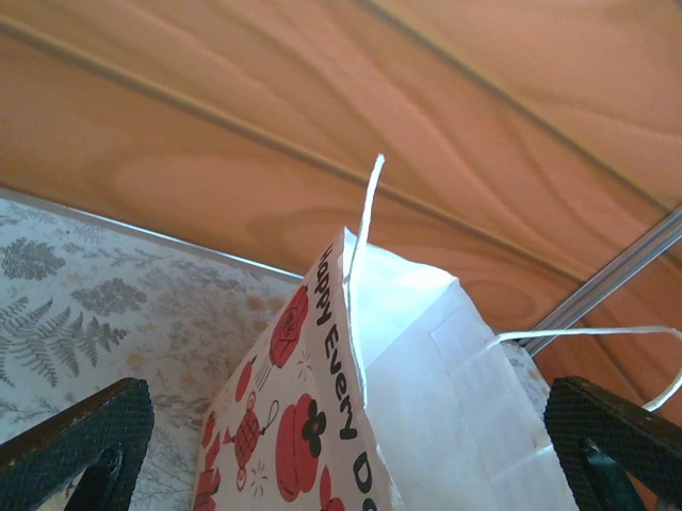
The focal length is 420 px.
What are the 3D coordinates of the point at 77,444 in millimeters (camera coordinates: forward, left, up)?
(71, 45, -33)

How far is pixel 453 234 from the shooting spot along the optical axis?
732 millimetres

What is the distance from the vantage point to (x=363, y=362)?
1.259ft

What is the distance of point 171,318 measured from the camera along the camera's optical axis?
1.592 feet

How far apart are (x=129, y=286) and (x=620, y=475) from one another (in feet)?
1.66

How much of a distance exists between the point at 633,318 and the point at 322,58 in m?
0.76

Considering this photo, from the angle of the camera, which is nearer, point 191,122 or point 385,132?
point 191,122

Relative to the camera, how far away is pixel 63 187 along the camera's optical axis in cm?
53.4

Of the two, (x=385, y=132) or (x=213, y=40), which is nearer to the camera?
(x=213, y=40)

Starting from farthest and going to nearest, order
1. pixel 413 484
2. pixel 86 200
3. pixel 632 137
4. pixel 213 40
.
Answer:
pixel 632 137 → pixel 86 200 → pixel 213 40 → pixel 413 484

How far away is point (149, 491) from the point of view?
0.35 metres

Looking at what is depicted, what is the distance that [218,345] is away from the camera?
493 mm

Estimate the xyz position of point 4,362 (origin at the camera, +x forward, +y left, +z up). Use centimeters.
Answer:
(35.9, 29.4, -9.4)

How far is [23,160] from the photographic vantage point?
502 millimetres

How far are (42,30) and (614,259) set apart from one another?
0.99 meters

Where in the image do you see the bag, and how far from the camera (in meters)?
(426,405), 0.323 meters

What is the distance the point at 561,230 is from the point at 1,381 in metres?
0.83

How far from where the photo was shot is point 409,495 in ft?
1.00
